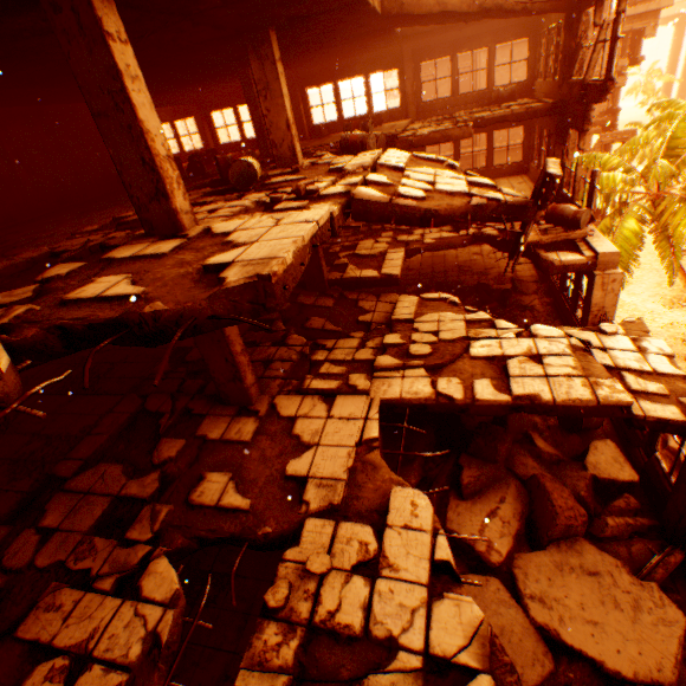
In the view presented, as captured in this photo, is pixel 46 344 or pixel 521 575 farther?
pixel 521 575

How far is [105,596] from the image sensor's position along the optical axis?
4.32m

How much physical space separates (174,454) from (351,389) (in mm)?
3017

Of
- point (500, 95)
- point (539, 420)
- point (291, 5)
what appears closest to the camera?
point (291, 5)

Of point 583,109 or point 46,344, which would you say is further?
point 583,109

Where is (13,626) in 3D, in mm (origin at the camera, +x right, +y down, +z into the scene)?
(-3732, 3205, 4301)

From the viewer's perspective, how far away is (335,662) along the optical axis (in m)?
3.51

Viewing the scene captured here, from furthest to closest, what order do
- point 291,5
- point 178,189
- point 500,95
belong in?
point 500,95 → point 291,5 → point 178,189

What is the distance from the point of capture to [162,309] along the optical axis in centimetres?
303

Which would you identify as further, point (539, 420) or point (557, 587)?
point (539, 420)

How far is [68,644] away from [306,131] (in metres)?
18.7

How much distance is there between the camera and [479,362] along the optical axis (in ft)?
22.0

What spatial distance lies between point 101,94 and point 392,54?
15.0 metres

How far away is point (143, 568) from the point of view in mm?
4611

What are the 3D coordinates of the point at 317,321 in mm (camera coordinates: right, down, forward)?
(-646, -557, 9541)

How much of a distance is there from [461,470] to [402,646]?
3.76 meters

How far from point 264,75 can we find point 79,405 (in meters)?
7.96

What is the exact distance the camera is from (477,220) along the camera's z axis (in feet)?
19.6

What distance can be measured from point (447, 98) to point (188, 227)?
50.4 ft

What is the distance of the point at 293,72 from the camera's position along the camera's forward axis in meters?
16.1

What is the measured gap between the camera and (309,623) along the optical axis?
3786mm

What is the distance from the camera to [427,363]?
6.82 metres

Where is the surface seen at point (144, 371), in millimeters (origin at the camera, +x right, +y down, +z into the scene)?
(-4334, 630, 8242)
